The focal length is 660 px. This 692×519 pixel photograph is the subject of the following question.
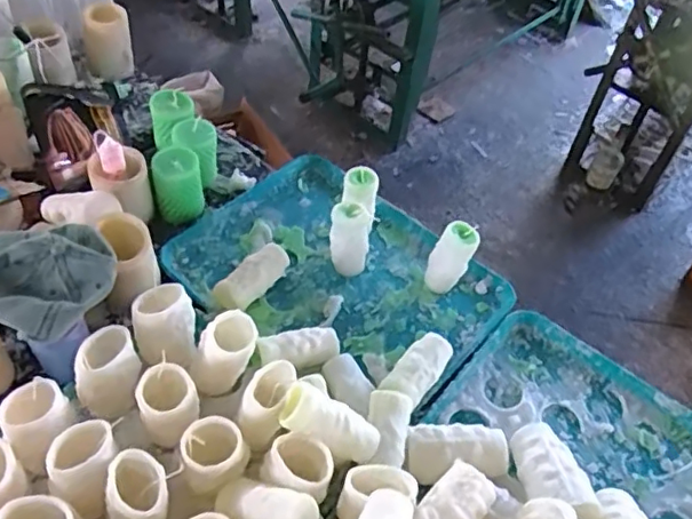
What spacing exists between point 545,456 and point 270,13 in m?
2.29

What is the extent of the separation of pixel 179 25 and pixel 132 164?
1.88 metres

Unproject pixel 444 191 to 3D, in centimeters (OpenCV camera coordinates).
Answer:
(31.5, -21.8, 210.0)

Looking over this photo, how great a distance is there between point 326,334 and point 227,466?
235 mm

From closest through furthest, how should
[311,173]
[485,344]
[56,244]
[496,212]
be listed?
[56,244] < [485,344] < [311,173] < [496,212]

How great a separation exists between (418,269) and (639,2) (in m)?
1.29

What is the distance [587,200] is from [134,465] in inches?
70.94

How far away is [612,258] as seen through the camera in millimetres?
1967

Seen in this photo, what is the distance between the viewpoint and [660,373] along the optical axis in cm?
169.4

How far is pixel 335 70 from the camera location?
2.26 metres

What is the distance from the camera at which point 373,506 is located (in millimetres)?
635

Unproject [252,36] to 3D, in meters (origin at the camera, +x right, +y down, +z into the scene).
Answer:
(-0.368, -0.878, 2.572)

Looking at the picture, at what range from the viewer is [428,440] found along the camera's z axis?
77.2cm

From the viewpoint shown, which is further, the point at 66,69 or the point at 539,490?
the point at 66,69

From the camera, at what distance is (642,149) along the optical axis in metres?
2.18

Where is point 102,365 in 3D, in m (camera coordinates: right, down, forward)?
(-0.280, 0.121, 0.751)

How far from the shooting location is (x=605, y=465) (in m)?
0.82

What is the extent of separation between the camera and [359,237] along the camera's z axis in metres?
0.91

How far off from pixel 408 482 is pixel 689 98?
1.64 meters

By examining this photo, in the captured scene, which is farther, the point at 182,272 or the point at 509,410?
the point at 182,272

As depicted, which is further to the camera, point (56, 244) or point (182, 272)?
point (182, 272)

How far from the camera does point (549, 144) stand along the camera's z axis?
7.596 feet

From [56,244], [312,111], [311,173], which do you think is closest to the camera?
[56,244]
